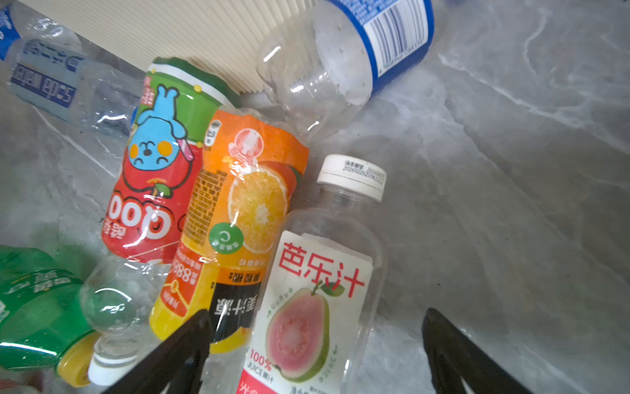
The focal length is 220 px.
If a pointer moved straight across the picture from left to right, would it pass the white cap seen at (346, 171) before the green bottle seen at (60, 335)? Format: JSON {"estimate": "no"}
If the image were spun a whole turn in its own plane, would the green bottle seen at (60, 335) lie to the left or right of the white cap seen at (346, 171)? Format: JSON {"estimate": "left"}
